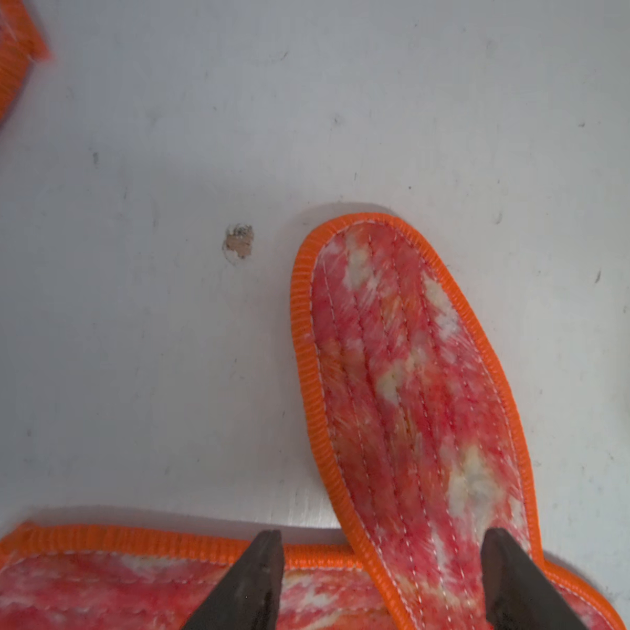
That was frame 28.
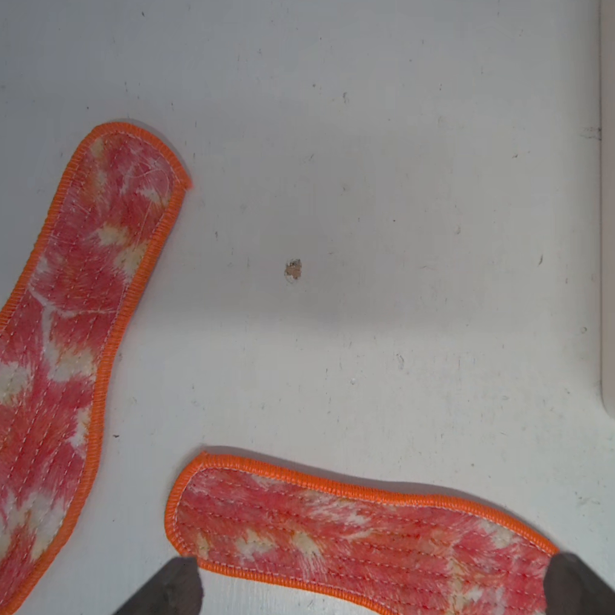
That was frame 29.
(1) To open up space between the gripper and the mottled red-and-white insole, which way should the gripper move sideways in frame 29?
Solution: right
